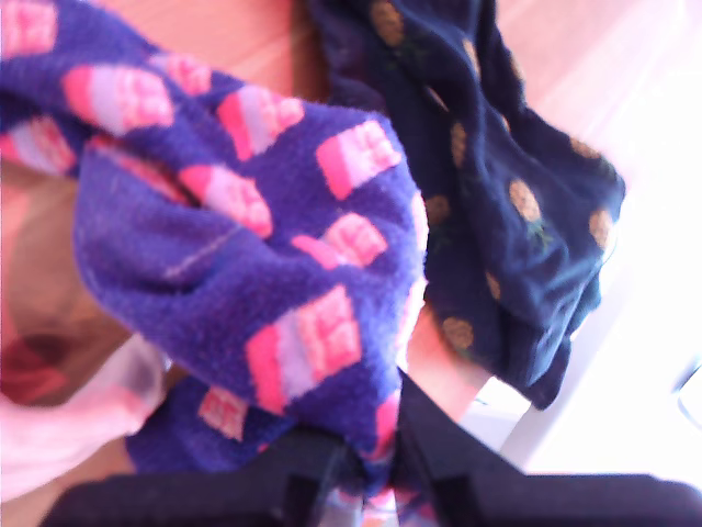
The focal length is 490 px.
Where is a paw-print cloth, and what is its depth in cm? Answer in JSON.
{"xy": [249, 233], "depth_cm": 10.3}
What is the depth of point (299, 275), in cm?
9.1
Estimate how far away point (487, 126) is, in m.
0.183
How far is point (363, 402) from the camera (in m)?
0.088
